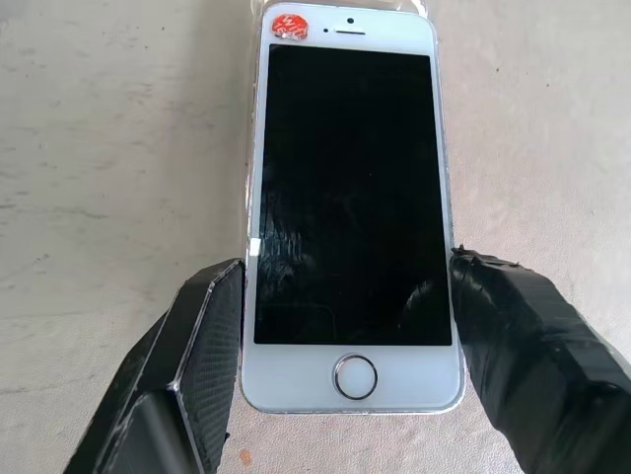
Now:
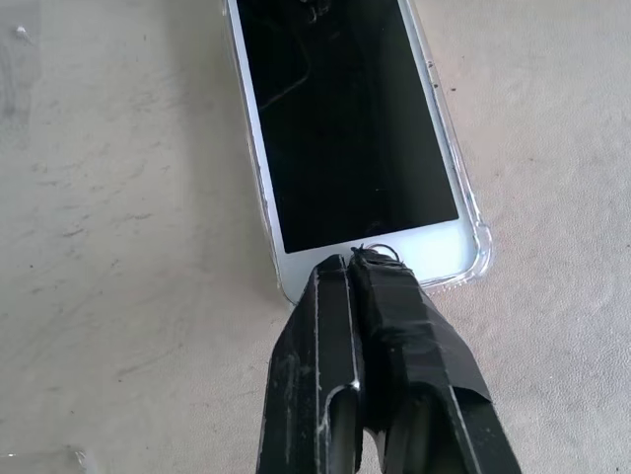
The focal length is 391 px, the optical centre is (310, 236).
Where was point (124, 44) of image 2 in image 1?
[137, 25]
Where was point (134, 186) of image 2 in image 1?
[96, 178]
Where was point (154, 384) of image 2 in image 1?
[41, 416]
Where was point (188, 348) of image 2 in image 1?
[101, 382]
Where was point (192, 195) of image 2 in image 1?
[162, 211]
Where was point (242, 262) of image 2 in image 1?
hidden
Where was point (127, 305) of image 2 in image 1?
[40, 312]
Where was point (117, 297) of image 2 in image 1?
[31, 299]
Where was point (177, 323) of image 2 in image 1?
[97, 349]
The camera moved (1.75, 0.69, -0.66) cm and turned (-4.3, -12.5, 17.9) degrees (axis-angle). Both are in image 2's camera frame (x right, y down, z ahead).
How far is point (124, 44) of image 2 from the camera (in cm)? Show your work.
Match in image 1: (137, 25)
Lens distortion: small
Corrected for the turn = (137, 25) rotated by (4.3, 12.5, -17.9) degrees = (169, 55)
Disparity in x = 169 - 124 = 45 px
Pixels from centre = 169 - 310 = -141 px
Depth = (focal length * move right - pixels from centre * move ahead) / disparity = (391 * 1.75 - (-141) * (-0.66)) / 45 = (684.25 - 93.06) / 45 = 591.19 / 45 = 13.1 cm
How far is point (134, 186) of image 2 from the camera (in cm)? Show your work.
Match in image 1: (96, 178)
Lens distortion: small
Corrected for the turn = (96, 178) rotated by (4.3, 12.5, -17.9) degrees = (183, 205)
Disparity in x = 183 - 134 = 49 px
Pixels from centre = 183 - 310 = -127 px
Depth = (focal length * move right - pixels from centre * move ahead) / disparity = (391 * 1.75 - (-127) * (-0.66)) / 49 = (684.25 - 83.82) / 49 = 600.43 / 49 = 12.3 cm
